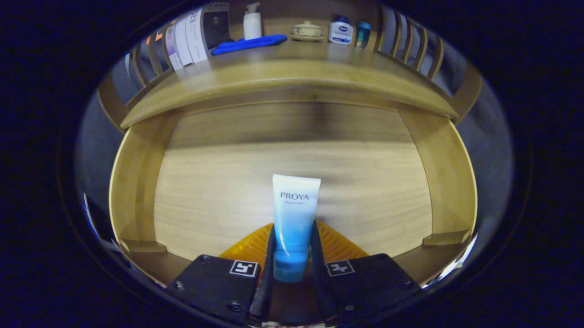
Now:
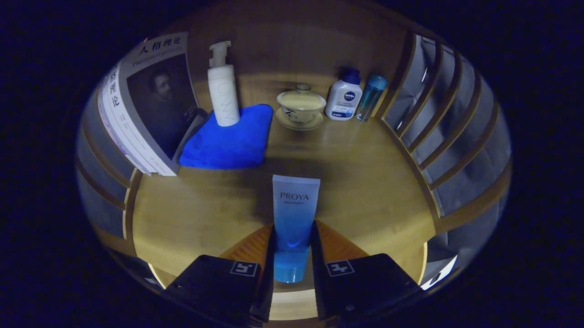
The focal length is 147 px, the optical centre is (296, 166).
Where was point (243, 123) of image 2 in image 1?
[264, 39]
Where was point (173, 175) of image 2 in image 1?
[205, 59]
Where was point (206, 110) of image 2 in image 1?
[235, 39]
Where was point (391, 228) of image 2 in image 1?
[392, 79]
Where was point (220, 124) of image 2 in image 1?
[247, 39]
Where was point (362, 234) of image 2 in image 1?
[359, 68]
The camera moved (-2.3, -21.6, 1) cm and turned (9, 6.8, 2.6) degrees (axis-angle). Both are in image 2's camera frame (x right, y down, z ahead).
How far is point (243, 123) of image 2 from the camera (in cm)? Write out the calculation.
Match in image 1: (264, 39)
Lens distortion: too large to triangulate
Depth by eye ≈ 22.3 cm
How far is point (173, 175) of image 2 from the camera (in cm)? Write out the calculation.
Match in image 1: (205, 59)
Lens distortion: too large to triangulate
Depth by eye ≈ 15.6 cm
